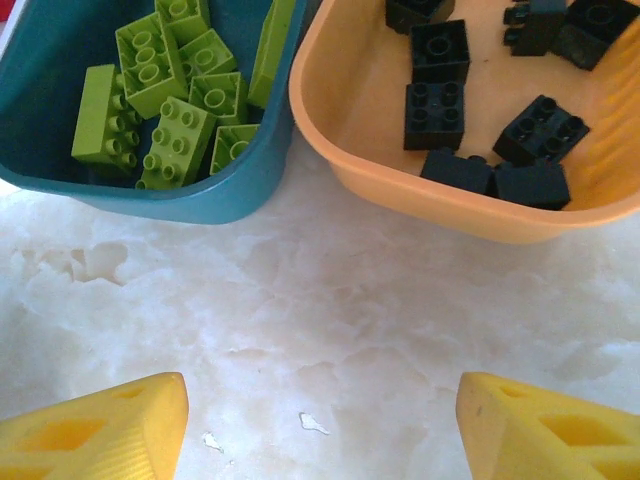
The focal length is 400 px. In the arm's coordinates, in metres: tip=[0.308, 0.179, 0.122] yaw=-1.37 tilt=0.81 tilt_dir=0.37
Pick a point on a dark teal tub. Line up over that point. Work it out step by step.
Dark teal tub: pixel (61, 37)
Where the gripper would land: (360, 387)
Gap right in the image ≈ -0.171 m
Gap up in the image ≈ 0.204 m
Image right, in the arm's axes = (cos(yaw), sin(yaw)) = (cos(-1.37), sin(-1.37)) = (0.199, -0.980)
Image up, in the arm's axes = (-sin(yaw), cos(yaw)) = (0.980, 0.199)
Move = gap right · image right + gap up · image up = -0.171 · (0.199, -0.980) + 0.204 · (0.980, 0.199) = (0.166, 0.208) m
New position = tip + move = (0.308, 0.179) + (0.166, 0.208) = (0.474, 0.387) m
Distance to move = √(0.166² + 0.208²) = 0.266 m
Lined up already (within 0.02 m)? 0.266 ≥ 0.02, so no
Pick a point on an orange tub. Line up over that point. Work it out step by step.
Orange tub: pixel (352, 65)
Where the gripper would land: (360, 387)
Gap right in the image ≈ 0.005 m (as if seen from straight overhead; perspective puts the point's pixel left of the landing spot)
Gap up in the image ≈ 0.182 m
Image right, in the arm's axes = (cos(yaw), sin(yaw)) = (cos(-1.37), sin(-1.37)) = (0.199, -0.980)
Image up, in the arm's axes = (-sin(yaw), cos(yaw)) = (0.980, 0.199)
Move = gap right · image right + gap up · image up = 0.005 · (0.199, -0.980) + 0.182 · (0.980, 0.199) = (0.179, 0.031) m
New position = tip + move = (0.308, 0.179) + (0.179, 0.031) = (0.487, 0.210) m
Distance to move = √(0.179² + 0.031²) = 0.182 m
Lined up already (within 0.02 m)? 0.182 ≥ 0.02, so no
